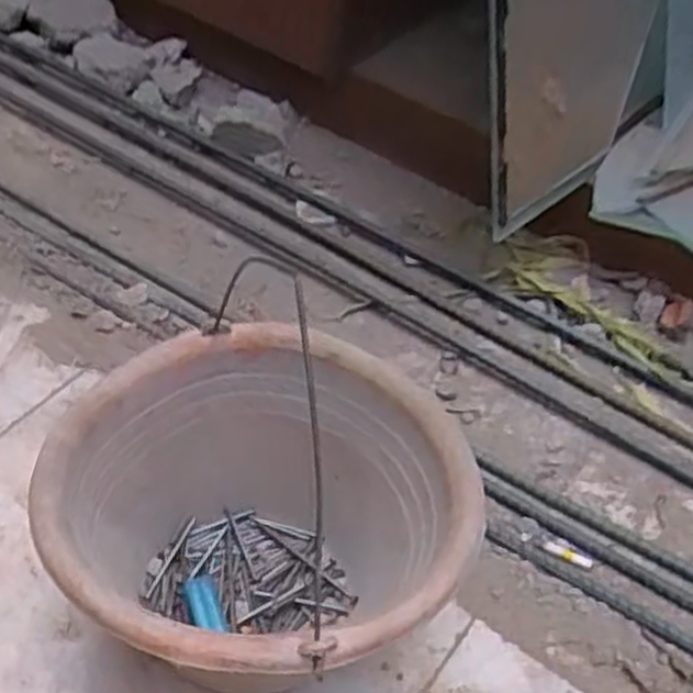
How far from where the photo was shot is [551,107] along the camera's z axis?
2.781ft

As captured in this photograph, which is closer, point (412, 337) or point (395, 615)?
point (395, 615)

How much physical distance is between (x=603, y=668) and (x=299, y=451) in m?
0.28

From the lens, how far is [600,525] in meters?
0.71

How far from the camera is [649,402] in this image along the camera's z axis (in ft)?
2.71

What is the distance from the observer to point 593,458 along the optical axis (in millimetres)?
772

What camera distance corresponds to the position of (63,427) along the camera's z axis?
0.51 meters

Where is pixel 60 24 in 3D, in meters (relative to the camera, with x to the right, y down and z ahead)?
(-0.377, -0.414, 1.172)

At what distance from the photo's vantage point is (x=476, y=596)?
0.65m

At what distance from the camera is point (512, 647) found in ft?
2.05

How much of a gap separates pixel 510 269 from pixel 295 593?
0.46 metres

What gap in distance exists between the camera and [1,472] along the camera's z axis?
675mm

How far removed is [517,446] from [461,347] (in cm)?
12.4

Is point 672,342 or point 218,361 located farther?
point 672,342

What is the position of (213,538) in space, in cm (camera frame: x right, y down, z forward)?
(-10.3, 14.9, 64.2)

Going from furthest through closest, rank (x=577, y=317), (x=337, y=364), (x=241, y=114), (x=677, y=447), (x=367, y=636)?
(x=241, y=114) > (x=577, y=317) > (x=677, y=447) > (x=337, y=364) > (x=367, y=636)

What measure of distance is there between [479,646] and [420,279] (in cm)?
41.2

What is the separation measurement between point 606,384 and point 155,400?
45.4cm

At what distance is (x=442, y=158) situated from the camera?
105.9cm

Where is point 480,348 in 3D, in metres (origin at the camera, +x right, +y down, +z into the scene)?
(0.127, 0.007, 0.848)

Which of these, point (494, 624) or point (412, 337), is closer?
point (494, 624)

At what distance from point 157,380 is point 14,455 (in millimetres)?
201

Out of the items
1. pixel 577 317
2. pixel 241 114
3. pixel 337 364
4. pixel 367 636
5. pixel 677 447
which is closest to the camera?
pixel 367 636
